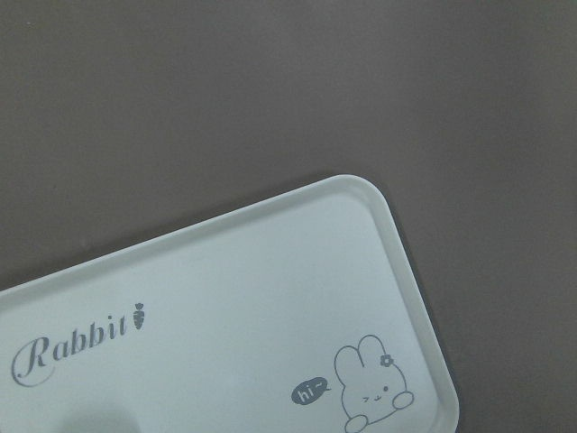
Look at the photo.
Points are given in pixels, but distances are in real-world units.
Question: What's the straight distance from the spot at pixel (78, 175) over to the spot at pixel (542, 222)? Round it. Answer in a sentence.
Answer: The Euclidean distance from the spot at pixel (78, 175) to the spot at pixel (542, 222) measures 37 cm.

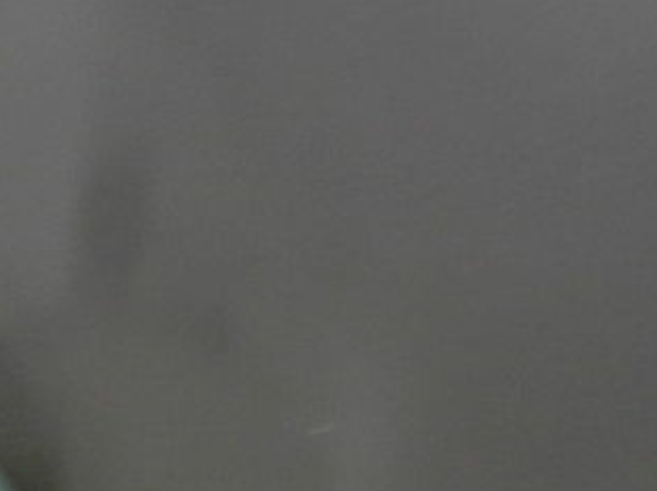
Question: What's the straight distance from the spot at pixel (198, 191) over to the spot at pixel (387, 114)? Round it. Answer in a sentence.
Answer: The Euclidean distance from the spot at pixel (198, 191) to the spot at pixel (387, 114) measures 6 cm.

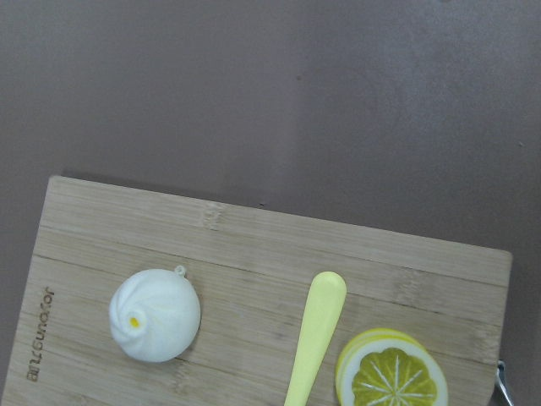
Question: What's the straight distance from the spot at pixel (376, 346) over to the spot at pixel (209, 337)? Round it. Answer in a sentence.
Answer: The Euclidean distance from the spot at pixel (376, 346) to the spot at pixel (209, 337) measures 11 cm.

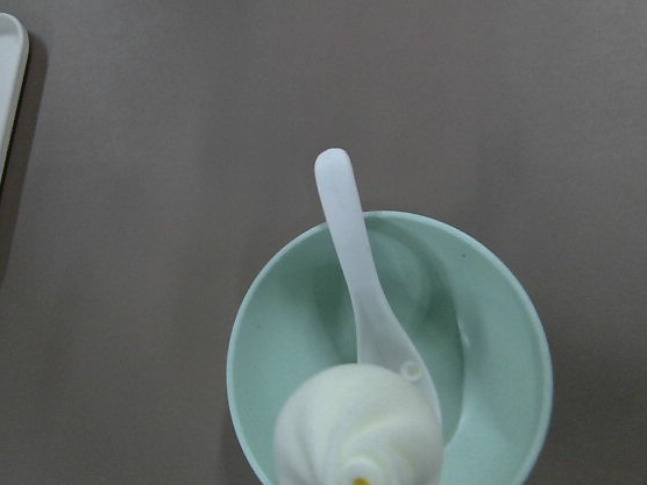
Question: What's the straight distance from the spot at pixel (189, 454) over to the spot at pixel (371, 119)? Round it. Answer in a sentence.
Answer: The Euclidean distance from the spot at pixel (189, 454) to the spot at pixel (371, 119) measures 21 cm.

